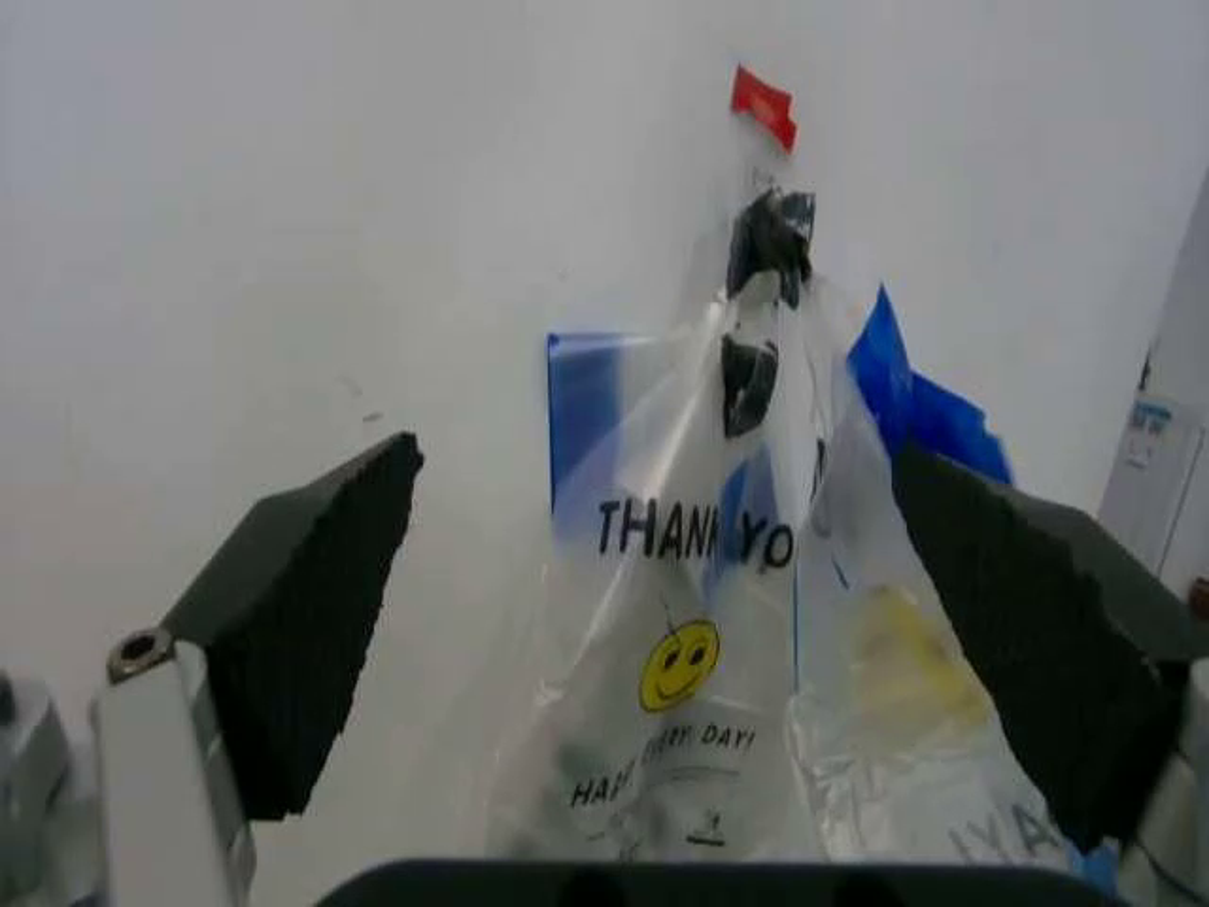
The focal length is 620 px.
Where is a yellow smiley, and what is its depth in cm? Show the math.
Pixel: (682, 662)
Edge pixels: (641, 703), (714, 629)
Apparent size = √((714 - 641)² + (703 - 629)²) = 104 px
Physical size ≈ 7.9 cm
Depth = focal length × physical size / apparent size = 620 × 7.9 / 104 = 47.1 cm
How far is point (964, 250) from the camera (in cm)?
54.4
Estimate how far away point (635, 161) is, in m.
0.438
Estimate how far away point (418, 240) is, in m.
0.402
